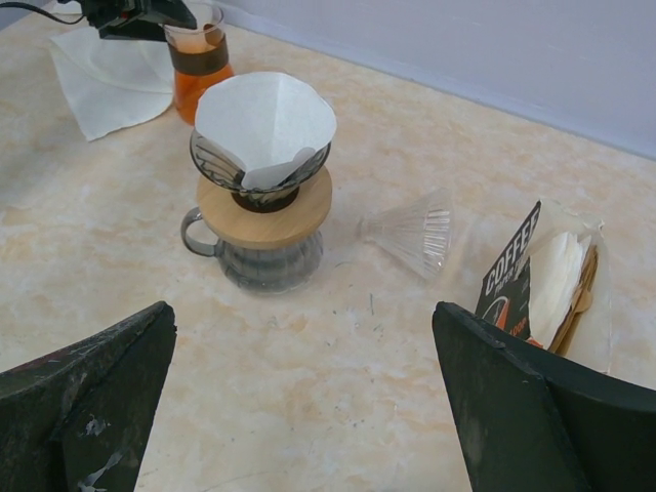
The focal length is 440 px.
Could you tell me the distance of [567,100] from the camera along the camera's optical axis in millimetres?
621

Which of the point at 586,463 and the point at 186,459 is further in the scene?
the point at 186,459

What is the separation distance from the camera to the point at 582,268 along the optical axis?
35.2 cm

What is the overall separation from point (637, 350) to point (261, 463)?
1.228 ft

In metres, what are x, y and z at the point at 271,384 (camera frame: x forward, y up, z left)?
(0.400, -0.126, 0.052)

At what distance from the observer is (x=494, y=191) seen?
0.549 metres

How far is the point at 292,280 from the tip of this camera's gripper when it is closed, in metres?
0.297

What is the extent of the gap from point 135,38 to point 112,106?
0.392 feet

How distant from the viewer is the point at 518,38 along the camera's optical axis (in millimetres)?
591

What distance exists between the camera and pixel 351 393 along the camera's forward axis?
40.0cm

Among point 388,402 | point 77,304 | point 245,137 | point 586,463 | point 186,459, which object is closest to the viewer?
point 586,463

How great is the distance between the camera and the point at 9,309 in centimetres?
42.9

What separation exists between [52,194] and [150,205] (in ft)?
0.394

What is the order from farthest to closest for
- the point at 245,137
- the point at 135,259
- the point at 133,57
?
1. the point at 133,57
2. the point at 135,259
3. the point at 245,137

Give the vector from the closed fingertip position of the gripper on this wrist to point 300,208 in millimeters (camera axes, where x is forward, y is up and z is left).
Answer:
(232, 53, 16)

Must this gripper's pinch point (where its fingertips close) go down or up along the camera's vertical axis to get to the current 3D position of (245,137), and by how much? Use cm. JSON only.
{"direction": "up", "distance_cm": 10.2}

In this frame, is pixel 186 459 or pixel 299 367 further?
pixel 299 367

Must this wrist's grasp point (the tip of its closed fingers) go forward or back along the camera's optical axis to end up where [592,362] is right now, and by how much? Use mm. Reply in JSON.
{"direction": "forward", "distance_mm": 159}

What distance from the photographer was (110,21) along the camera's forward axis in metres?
0.464

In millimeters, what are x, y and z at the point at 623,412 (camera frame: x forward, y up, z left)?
(61, -23, -41)

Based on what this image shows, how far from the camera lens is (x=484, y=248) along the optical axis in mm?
499

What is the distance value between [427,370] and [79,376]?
37.0cm

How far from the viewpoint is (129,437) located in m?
0.110

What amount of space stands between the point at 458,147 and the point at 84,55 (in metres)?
0.565

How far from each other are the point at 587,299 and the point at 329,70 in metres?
0.499

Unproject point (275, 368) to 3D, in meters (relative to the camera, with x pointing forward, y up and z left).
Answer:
(0.409, -0.113, 0.049)
